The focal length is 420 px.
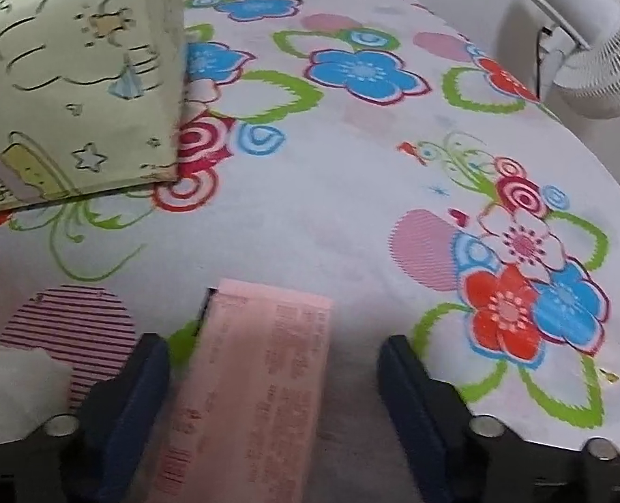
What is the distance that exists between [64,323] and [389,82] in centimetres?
22.4

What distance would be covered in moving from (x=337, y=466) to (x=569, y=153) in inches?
8.39

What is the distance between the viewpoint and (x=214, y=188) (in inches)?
6.91

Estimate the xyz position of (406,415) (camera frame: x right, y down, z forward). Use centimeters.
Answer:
(2.4, 3.9, 9.4)

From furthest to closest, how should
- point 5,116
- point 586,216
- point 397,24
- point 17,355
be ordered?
point 397,24
point 586,216
point 5,116
point 17,355

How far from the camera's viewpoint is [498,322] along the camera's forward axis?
13.6 centimetres

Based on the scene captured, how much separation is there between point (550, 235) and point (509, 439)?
0.121 metres

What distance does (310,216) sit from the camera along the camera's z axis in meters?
0.166

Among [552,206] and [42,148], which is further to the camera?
[552,206]

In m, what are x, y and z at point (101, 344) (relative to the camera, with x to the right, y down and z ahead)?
(-0.069, 0.032, 0.125)

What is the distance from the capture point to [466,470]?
7.0 centimetres

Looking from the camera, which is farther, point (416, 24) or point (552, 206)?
point (416, 24)

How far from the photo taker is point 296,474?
0.095 m

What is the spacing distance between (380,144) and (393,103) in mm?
46

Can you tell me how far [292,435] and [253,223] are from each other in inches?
3.40

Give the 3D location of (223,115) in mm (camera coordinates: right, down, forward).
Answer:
(-46, -73, 214)

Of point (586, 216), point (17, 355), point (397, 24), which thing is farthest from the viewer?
point (397, 24)

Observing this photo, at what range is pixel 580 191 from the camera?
0.186m

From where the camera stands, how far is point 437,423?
8.1 cm

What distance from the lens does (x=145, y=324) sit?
0.132m

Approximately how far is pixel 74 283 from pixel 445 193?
0.158 m

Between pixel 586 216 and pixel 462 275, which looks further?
pixel 586 216

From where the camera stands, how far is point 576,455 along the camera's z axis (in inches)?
2.76
